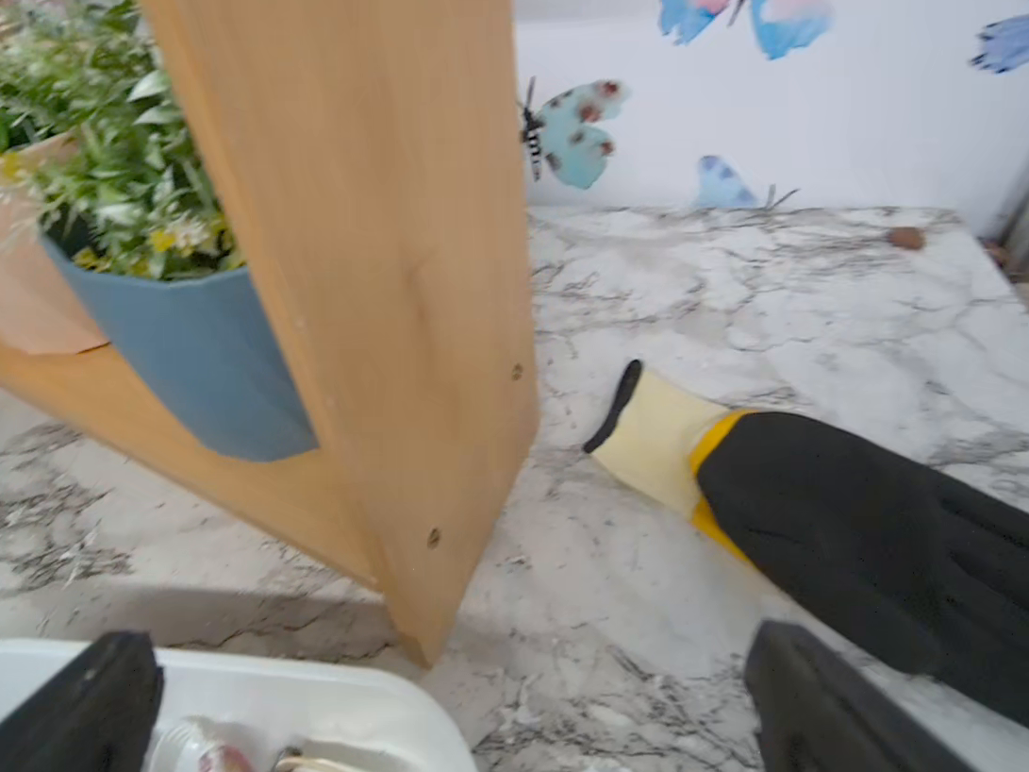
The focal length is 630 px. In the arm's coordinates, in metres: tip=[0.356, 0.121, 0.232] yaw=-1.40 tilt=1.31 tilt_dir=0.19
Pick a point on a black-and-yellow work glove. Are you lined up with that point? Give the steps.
Black-and-yellow work glove: at (896, 539)
Spot straight below the gripper: below the image
Error right in the image ≈ 0.211 m
Error up in the image ≈ 0.124 m
Image right, in the arm's axes = (cos(yaw), sin(yaw)) = (cos(-1.40), sin(-1.40)) = (0.170, -0.985)
Image up, in the arm's axes = (-sin(yaw), cos(yaw)) = (0.985, 0.170)
Move = error right × image right + error up × image up = 0.211 × (0.170, -0.985) + 0.124 × (0.985, 0.170) = (0.158, -0.187) m
Target = tip + move = (0.356, 0.121) + (0.158, -0.187) = (0.514, -0.066) m
Length of the move = √(0.158² + (-0.187)²) = 0.245 m
Lined up (within 0.02 m)? 0.245 ≥ 0.02, so no
